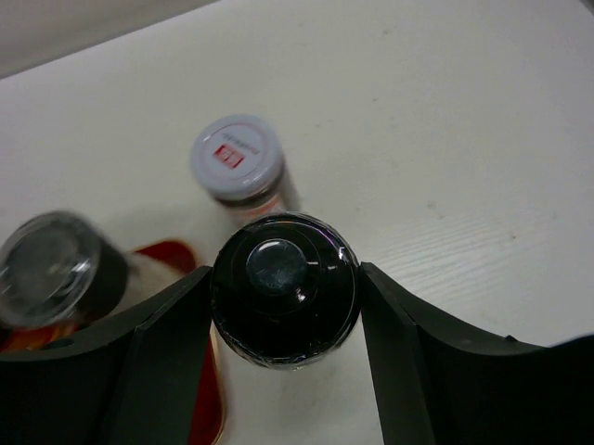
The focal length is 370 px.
The extra depth of the white-lidded jar at pixel 237,158 over the dark-knobbed bottle at pixel 283,311 is 11.4cm.
The estimated depth of the bench at pixel 445,139 from the camera is 32.7cm.
Looking at pixel 4,110 and pixel 402,61, the one further back is pixel 4,110.
The red tray at pixel 170,255 sits 31.6cm from the camera.
The estimated depth of pixel 462,174 from the camera is 31.2cm.
From the lens, pixel 193,358 is about 11.8cm away.
